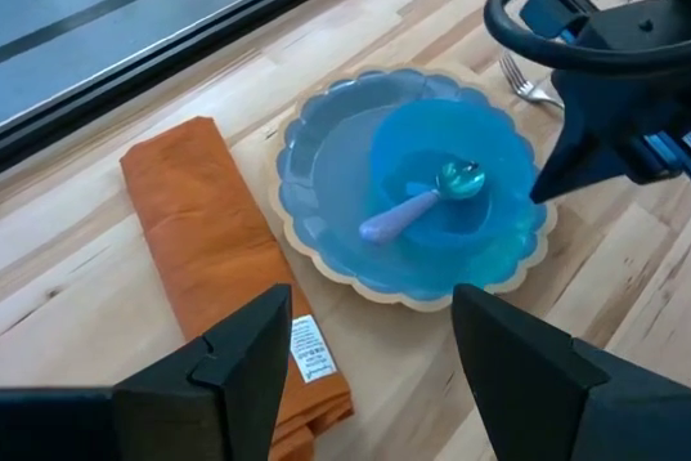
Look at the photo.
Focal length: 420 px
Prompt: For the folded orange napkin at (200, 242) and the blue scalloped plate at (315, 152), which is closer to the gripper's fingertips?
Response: the folded orange napkin

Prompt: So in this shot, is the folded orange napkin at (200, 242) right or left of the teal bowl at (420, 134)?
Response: left

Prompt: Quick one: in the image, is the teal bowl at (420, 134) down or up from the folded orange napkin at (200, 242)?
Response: up

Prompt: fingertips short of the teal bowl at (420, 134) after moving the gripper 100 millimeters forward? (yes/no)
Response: yes

